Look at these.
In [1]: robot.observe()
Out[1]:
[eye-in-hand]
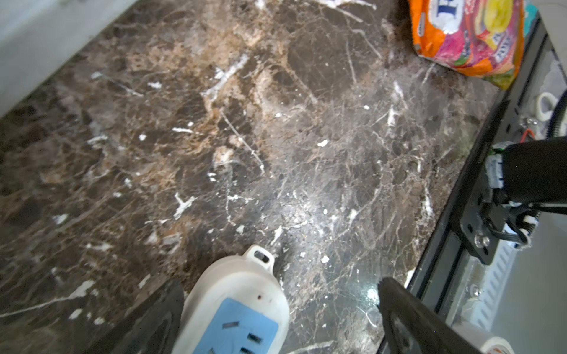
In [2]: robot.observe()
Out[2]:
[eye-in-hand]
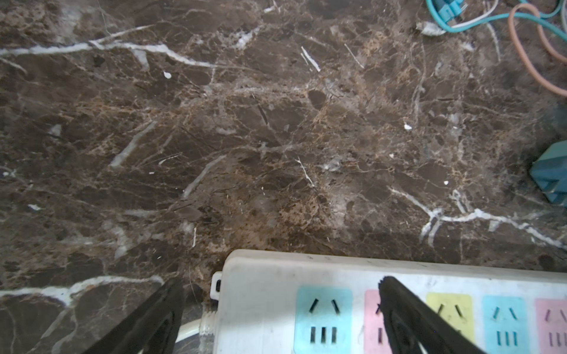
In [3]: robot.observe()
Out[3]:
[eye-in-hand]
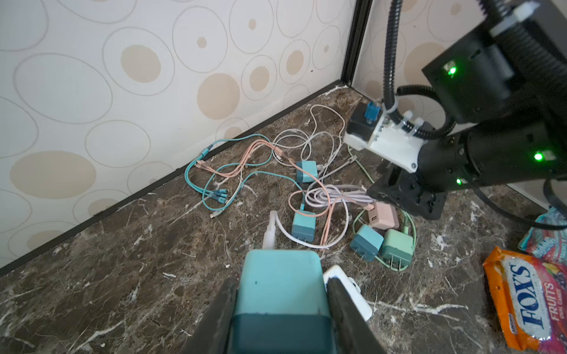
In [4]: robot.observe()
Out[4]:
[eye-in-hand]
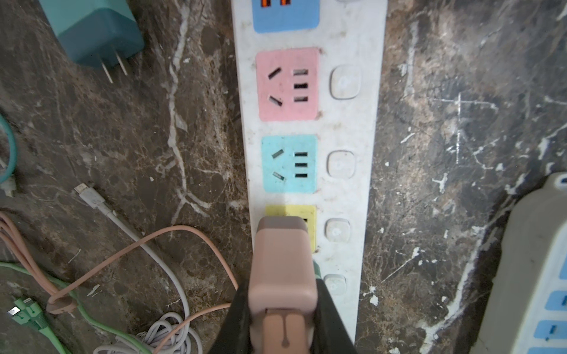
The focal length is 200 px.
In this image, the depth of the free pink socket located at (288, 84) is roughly 11 cm.
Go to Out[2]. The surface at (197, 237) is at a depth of 14 cm.
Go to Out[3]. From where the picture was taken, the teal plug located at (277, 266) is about 10 cm away.
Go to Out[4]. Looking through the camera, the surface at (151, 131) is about 16 cm away.
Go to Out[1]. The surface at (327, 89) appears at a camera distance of 16 cm.
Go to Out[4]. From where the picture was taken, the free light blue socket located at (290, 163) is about 12 cm away.
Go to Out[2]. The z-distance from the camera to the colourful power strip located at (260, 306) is 11 cm.
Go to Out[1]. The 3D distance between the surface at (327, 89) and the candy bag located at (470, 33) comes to 17 cm.
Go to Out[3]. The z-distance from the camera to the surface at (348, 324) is 7 cm.
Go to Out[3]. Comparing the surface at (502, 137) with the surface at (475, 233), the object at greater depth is the surface at (475, 233).
